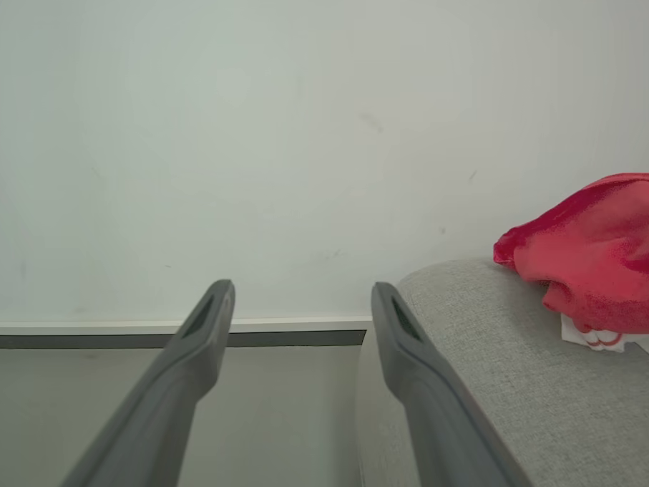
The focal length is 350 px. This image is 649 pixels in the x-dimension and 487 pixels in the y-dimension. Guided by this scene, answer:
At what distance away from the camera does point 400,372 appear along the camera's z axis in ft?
0.269

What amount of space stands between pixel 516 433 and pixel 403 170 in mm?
425

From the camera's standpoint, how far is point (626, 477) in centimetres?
15.9

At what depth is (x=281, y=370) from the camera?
663 millimetres

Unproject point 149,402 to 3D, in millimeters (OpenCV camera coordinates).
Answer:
(-35, 32, 66)

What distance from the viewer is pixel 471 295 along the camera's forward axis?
302 mm

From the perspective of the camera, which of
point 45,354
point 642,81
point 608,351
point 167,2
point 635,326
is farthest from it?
point 45,354

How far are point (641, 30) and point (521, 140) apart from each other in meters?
0.195

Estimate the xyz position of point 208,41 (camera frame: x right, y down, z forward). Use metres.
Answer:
(-0.154, -0.266, 0.467)

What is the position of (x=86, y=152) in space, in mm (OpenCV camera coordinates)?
(-367, -140, 523)

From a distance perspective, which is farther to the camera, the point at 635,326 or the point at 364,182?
the point at 364,182

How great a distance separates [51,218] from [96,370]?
311 mm

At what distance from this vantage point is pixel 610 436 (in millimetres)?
177

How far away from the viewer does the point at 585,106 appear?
0.519 metres

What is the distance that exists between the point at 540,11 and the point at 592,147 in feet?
0.715

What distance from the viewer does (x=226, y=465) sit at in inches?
19.48

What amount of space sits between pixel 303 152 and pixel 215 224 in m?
0.192

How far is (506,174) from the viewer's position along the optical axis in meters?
0.564

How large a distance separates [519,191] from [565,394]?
44.6 cm

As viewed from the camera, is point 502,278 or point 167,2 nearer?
point 502,278

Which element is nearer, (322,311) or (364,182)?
(364,182)

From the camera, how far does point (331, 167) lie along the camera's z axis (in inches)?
21.62

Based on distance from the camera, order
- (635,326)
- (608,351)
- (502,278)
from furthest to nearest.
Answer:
(502,278) > (608,351) > (635,326)
